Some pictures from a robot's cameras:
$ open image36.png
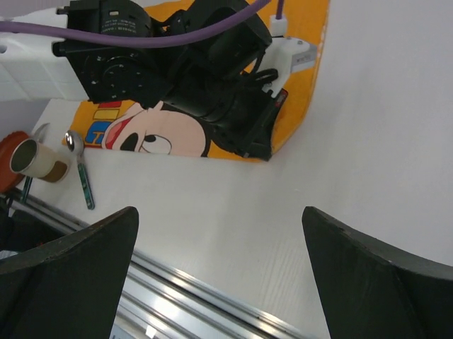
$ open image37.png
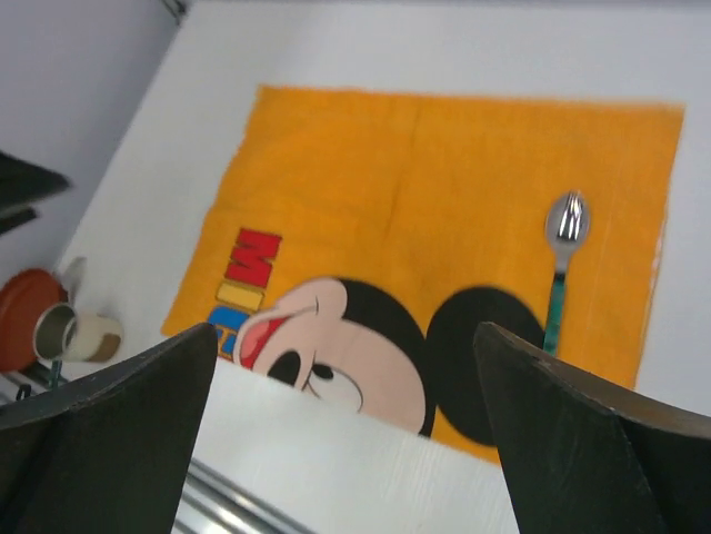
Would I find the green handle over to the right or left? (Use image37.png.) right
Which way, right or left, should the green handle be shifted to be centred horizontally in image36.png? right
